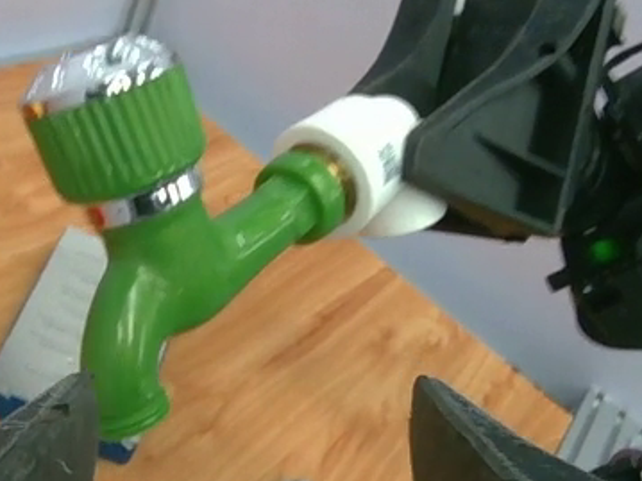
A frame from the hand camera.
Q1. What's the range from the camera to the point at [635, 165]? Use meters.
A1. 0.375

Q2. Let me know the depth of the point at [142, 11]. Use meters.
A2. 1.011

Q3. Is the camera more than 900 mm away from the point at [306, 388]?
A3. No

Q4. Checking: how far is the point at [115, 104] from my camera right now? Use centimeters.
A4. 15.9

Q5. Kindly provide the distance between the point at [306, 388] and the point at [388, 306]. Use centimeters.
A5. 17.9

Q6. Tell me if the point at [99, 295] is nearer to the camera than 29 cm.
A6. Yes

